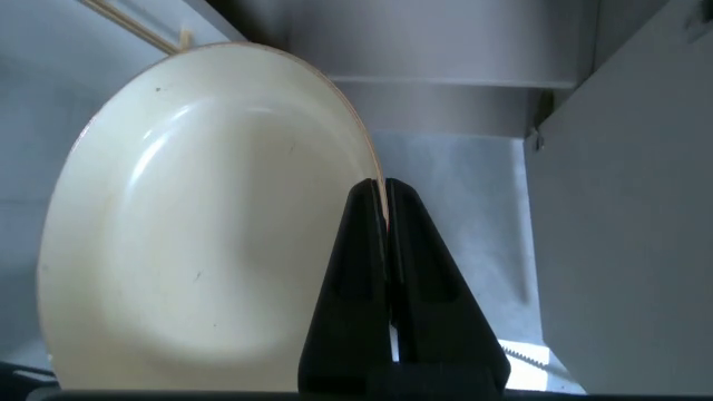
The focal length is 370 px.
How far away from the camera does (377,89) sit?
2.323 ft

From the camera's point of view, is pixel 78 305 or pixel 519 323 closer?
pixel 78 305

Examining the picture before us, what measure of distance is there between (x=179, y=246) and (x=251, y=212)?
0.04 meters

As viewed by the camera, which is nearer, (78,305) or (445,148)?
(78,305)

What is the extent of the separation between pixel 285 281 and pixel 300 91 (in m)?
0.09

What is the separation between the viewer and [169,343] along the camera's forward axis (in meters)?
0.17

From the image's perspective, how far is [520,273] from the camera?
75.6 centimetres

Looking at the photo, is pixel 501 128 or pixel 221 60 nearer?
pixel 221 60

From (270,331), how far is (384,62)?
1.158ft

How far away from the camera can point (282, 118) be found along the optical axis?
0.17m

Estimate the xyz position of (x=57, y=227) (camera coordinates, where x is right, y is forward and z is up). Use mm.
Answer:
(-131, 161, -13)

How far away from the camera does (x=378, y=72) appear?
1.426 feet

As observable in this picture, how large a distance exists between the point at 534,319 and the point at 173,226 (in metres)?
0.77

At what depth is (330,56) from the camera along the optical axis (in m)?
0.45

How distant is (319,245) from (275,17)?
0.41 meters

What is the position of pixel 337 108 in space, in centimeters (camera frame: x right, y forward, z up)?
(-0.7, 14.8, 3.7)

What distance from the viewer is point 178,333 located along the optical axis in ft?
0.56

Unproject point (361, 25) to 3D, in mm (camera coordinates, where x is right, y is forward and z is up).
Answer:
(8, 440, 209)

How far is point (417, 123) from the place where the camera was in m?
0.69

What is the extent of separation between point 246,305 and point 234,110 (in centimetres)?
9.3

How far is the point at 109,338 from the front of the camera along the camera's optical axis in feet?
0.54
